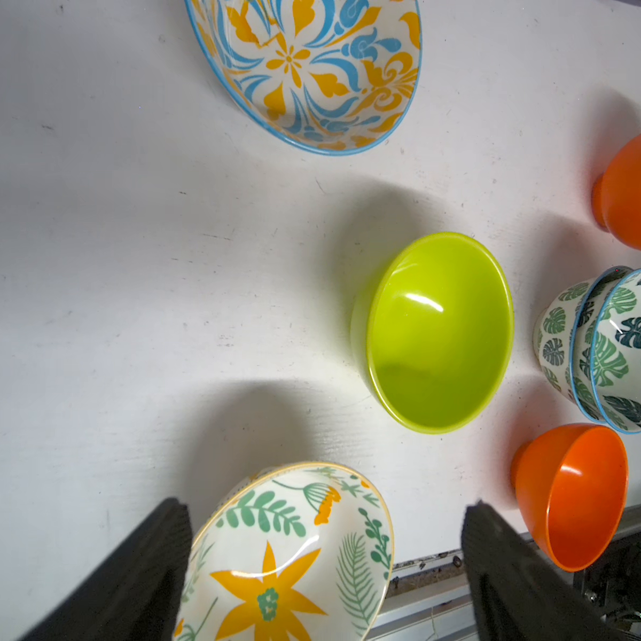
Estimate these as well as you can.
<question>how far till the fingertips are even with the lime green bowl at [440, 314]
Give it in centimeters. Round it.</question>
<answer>About 16 cm along the axis.</answer>
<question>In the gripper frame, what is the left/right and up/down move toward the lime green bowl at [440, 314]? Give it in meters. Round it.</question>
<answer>Shift 0.08 m to the right and 0.03 m down.</answer>
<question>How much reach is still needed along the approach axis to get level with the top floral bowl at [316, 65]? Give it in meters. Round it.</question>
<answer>0.20 m forward.</answer>
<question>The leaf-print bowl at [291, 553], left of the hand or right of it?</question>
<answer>That's left.</answer>
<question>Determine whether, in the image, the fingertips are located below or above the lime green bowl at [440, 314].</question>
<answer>The fingertips appear below the lime green bowl at [440, 314] in the image.</answer>
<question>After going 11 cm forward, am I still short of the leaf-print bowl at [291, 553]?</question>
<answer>No.</answer>
